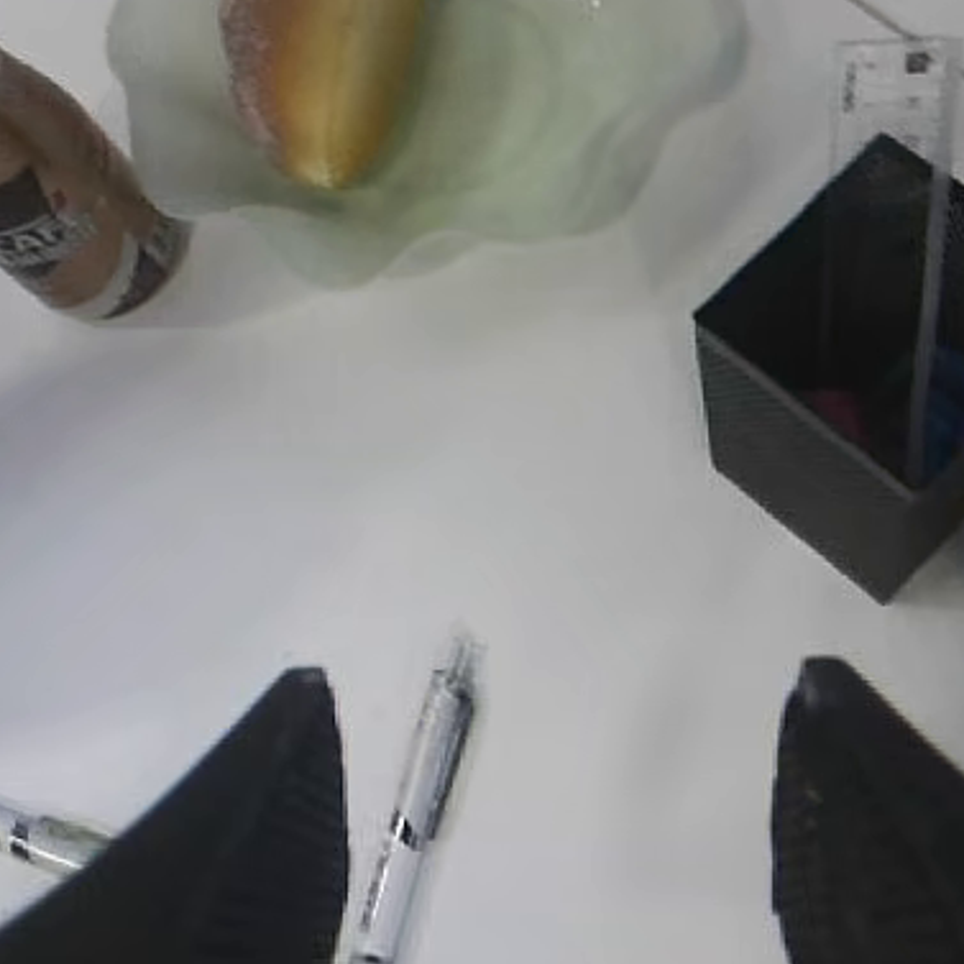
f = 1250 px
Q1. Give the along-axis distance from the fingertip plane to the ruler @ column 921, row 228.
A1. About 22.5 cm

Q2. am I lined up on the ruler @ column 921, row 228 to within 4.7 cm
A2. Nope

